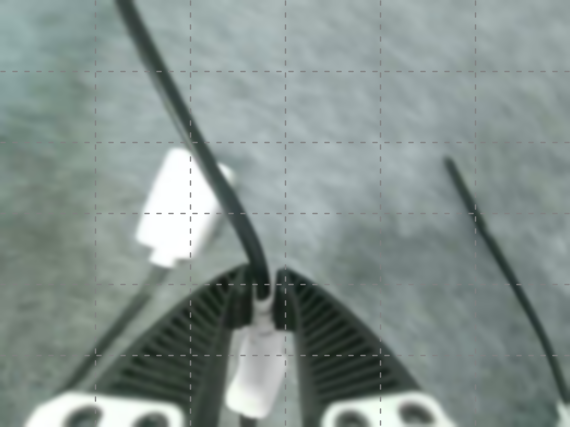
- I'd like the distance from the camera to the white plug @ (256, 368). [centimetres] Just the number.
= 13.4
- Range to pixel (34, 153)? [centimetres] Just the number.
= 21.7
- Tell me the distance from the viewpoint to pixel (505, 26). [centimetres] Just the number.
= 23.1
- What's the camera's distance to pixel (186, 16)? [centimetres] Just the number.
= 23.3
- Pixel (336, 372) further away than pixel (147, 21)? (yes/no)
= no
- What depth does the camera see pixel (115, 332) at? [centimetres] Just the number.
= 20.0
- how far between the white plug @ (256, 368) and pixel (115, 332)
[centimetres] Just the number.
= 10.0
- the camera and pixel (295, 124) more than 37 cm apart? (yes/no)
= no
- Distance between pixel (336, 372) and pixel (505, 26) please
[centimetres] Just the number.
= 23.2
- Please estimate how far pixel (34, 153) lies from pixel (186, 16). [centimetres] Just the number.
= 11.4
